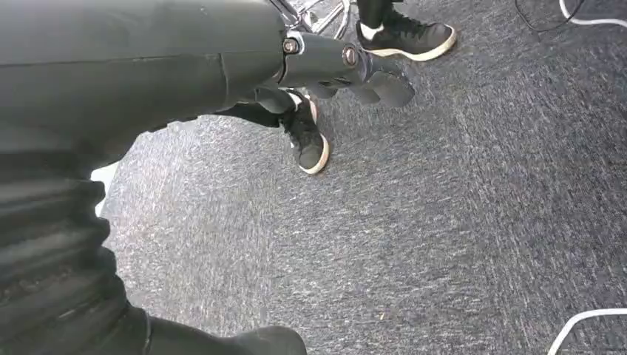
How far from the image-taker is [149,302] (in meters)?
0.962

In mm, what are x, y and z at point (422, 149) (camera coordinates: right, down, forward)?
(208, -60, 638)

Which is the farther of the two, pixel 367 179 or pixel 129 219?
pixel 129 219

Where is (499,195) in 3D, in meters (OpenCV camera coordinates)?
(0.298, 0.028, 0.521)

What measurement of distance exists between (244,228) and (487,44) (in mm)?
709

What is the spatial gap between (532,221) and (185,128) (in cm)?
118.9

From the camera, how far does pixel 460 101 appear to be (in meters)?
0.627

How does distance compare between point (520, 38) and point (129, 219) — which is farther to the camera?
point (129, 219)

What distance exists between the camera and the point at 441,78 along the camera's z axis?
67.4 cm

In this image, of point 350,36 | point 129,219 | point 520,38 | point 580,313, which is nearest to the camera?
point 580,313

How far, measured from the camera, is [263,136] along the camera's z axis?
0.949m

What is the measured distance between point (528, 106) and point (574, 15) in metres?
0.192

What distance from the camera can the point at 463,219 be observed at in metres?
0.540

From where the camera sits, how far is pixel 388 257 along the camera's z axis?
1.943 feet

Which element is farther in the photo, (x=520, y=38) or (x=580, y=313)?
(x=520, y=38)

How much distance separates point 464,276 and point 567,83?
36.6cm

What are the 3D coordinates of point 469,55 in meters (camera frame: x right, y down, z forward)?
(0.313, -0.257, 0.656)

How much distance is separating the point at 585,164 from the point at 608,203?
65 millimetres

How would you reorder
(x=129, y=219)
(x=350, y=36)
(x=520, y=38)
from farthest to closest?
1. (x=129, y=219)
2. (x=350, y=36)
3. (x=520, y=38)

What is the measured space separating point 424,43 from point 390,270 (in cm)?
49.3

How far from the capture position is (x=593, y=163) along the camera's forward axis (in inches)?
18.20

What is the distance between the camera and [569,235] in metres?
0.446

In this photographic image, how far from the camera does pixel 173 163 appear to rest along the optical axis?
3.940 feet
